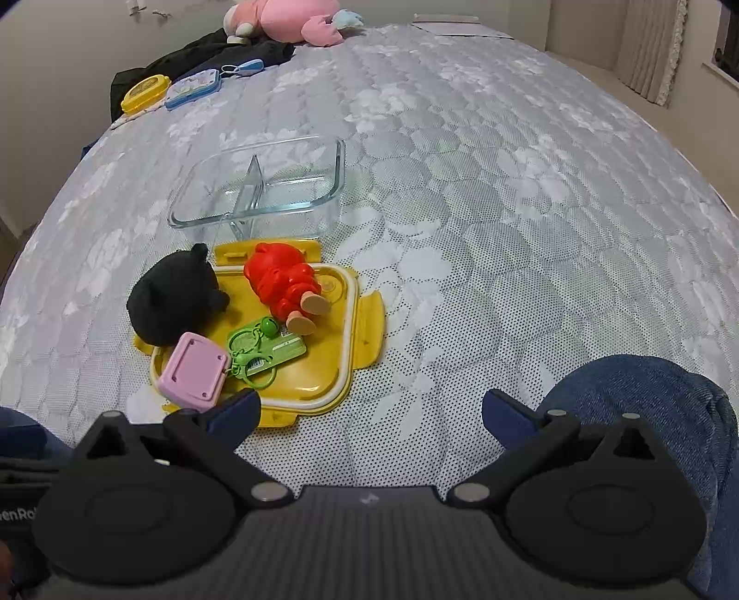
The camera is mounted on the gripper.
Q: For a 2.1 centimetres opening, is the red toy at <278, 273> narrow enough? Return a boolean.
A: False
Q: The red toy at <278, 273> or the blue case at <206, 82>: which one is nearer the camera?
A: Looks like the red toy.
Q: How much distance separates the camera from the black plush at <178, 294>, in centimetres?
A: Roughly 24.4 centimetres.
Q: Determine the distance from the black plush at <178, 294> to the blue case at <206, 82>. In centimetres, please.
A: About 73.9 centimetres.
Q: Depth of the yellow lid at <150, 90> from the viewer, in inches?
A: The depth is 26.3 inches.
